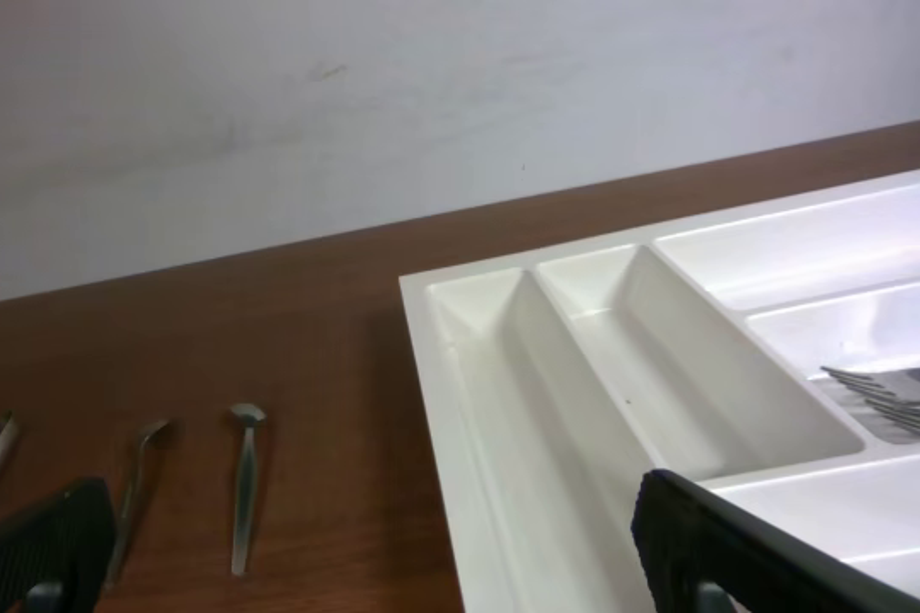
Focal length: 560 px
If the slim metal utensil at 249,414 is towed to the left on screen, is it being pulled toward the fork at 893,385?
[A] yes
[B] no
B
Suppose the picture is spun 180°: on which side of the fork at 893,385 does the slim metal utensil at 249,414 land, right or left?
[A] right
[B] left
A
